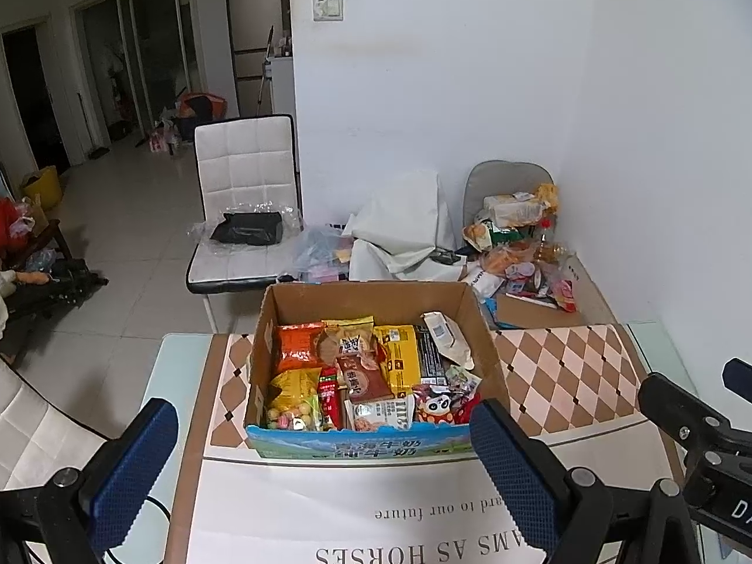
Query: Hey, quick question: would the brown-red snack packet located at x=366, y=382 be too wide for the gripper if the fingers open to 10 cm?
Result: Nope
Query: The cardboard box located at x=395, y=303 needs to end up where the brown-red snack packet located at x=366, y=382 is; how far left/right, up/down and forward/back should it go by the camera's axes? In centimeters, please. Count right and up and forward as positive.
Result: (-5.6, -11.2, -7.8)
